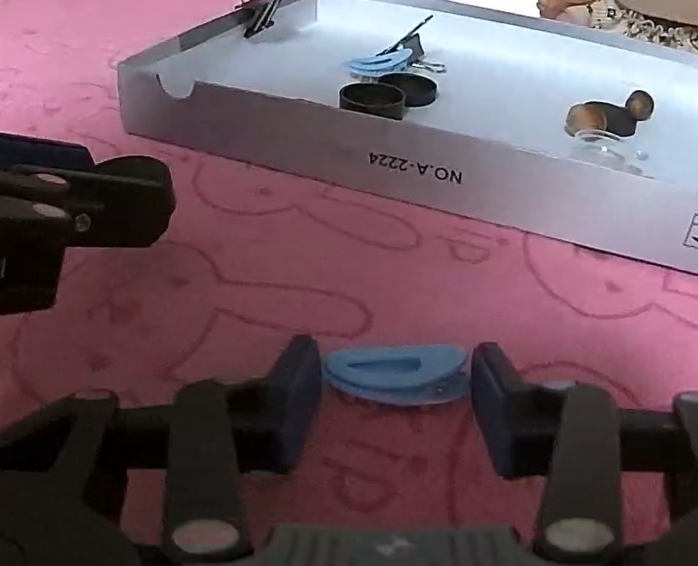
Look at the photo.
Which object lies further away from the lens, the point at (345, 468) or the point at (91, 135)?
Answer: The point at (91, 135)
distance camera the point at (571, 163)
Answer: 21.7 cm
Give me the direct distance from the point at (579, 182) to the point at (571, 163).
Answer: 0.8 cm
